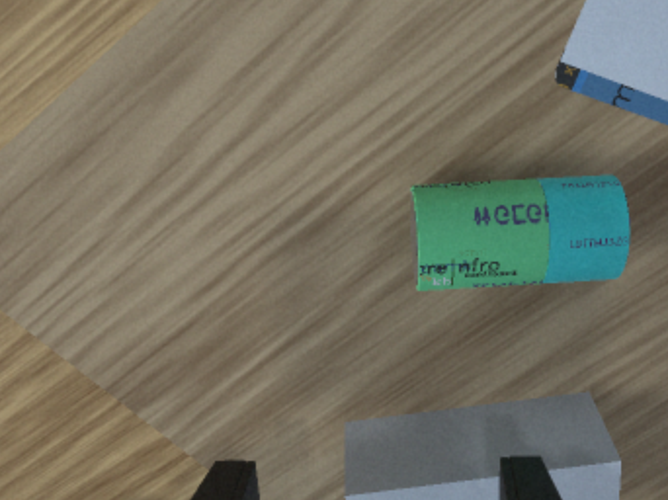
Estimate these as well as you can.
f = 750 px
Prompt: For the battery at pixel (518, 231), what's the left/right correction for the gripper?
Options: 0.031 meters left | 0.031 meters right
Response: 0.031 meters right

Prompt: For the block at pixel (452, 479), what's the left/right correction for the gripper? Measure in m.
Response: 0.017 meters right.

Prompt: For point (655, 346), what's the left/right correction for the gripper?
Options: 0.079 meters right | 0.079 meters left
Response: 0.079 meters right

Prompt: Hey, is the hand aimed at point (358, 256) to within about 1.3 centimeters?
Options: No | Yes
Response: No

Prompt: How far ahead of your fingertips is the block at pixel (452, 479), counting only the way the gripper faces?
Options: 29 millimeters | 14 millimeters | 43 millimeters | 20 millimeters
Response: 43 millimeters

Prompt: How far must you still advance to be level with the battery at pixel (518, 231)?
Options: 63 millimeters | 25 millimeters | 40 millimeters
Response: 40 millimeters

